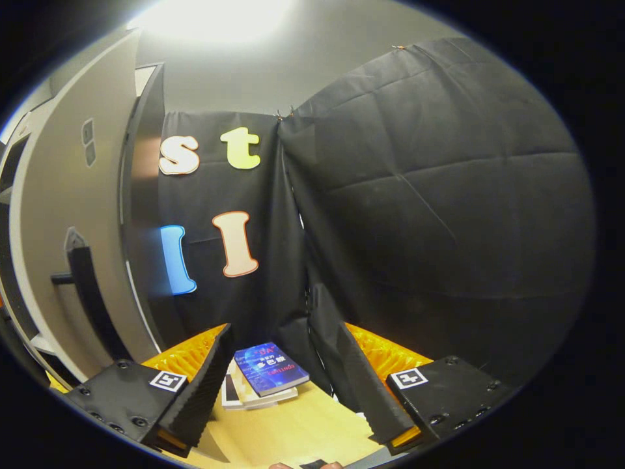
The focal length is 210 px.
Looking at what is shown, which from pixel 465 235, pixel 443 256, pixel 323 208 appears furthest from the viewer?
pixel 323 208

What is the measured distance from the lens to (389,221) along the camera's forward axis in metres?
0.541

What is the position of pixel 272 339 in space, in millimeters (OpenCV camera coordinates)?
(-173, 558, 855)

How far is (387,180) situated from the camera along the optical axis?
531 mm

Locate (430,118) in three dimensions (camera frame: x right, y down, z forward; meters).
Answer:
(0.315, -0.331, 0.396)

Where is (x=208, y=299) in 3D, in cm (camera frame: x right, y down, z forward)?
(-39.1, 28.2, 69.1)

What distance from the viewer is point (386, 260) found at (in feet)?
1.873

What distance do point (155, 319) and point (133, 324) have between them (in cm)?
4.4

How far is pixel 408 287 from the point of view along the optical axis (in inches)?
20.51

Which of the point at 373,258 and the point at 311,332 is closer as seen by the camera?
the point at 373,258

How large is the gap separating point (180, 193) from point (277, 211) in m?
0.409

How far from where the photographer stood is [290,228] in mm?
860

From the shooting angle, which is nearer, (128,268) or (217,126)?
(128,268)

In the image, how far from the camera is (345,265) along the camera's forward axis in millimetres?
704

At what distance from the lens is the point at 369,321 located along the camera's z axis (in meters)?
0.639

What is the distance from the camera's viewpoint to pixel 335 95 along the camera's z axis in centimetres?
63.5

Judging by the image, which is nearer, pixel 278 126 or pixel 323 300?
pixel 323 300

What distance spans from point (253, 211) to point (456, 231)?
72.5cm

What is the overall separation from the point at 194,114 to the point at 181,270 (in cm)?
77.8

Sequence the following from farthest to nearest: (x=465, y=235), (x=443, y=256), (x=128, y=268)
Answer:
(x=443, y=256) > (x=465, y=235) > (x=128, y=268)

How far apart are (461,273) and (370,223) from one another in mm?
305

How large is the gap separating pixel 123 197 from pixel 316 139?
2.246ft

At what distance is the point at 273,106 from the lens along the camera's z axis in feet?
3.165
